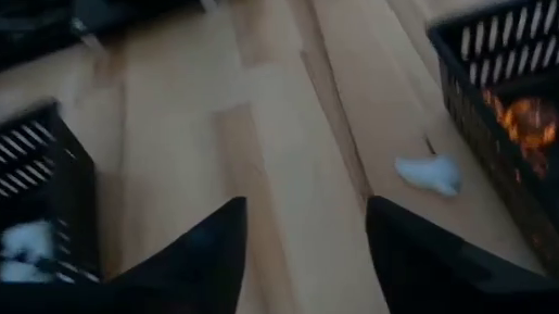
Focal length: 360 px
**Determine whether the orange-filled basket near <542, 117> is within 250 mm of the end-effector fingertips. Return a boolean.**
True

